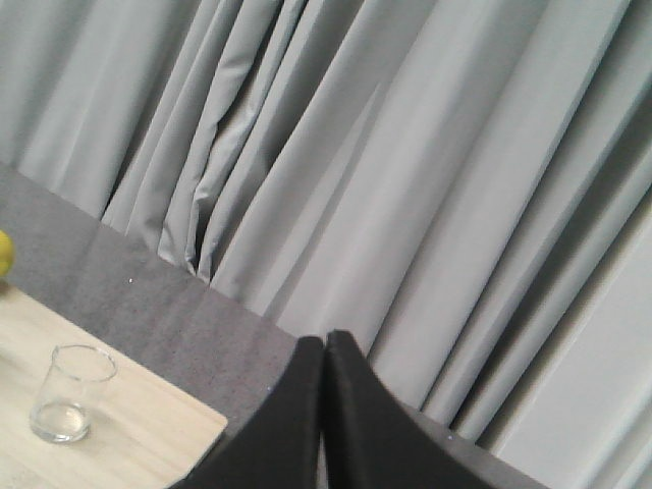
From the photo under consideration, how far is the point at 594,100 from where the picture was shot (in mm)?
727

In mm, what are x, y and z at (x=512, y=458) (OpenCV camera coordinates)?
(284, 349, 780)

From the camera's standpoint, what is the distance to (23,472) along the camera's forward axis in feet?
1.14

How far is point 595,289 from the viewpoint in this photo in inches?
29.23

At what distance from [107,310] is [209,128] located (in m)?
0.33

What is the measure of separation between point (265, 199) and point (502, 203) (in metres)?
0.37

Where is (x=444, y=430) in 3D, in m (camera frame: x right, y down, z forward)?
(0.178, 0.305, 0.778)

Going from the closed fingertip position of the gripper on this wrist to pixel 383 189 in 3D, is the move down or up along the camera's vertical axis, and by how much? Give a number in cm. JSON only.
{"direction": "up", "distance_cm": 10.0}

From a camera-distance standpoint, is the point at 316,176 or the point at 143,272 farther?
the point at 316,176

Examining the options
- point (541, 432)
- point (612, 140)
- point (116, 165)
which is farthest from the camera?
point (116, 165)

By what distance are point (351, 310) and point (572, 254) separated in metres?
0.34

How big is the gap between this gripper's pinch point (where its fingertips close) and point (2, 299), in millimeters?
523

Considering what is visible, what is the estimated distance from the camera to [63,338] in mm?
506

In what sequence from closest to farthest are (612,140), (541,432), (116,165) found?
(612,140) → (541,432) → (116,165)

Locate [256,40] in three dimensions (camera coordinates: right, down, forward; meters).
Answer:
(-0.117, -0.308, 0.799)

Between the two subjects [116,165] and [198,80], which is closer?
[198,80]

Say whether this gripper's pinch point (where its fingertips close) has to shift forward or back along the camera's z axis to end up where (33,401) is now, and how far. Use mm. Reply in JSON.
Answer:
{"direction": "forward", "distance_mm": 294}

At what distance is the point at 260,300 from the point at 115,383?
15.30 inches

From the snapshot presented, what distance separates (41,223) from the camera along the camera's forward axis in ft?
2.50

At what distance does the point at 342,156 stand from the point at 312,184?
0.07m

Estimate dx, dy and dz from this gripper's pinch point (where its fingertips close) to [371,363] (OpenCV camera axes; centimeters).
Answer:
(6.9, 18.4, 71.6)

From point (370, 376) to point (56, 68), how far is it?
1012mm

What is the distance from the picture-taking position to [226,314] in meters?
0.78

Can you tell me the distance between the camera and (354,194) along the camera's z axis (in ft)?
2.66

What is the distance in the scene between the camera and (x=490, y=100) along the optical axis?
767 millimetres

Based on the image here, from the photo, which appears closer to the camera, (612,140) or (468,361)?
(612,140)

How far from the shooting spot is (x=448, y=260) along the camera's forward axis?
31.01 inches
